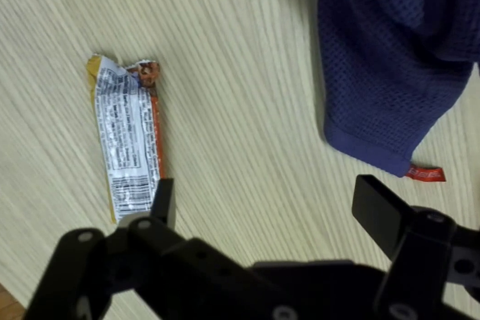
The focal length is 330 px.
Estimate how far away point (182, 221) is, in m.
0.28
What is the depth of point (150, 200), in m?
0.25
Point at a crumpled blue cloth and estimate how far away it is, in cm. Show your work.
Position in the image: (385, 83)
Edges: (324, 86), (465, 86)
Apparent span = 465 - 324 = 141 px
True span ≈ 9.5 cm
Distance from the camera = focal length · true span / apparent span = 330 · 9.5 / 141 = 22.2 cm
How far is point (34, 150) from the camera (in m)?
0.25
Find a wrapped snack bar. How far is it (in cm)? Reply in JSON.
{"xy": [126, 137], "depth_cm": 23.2}
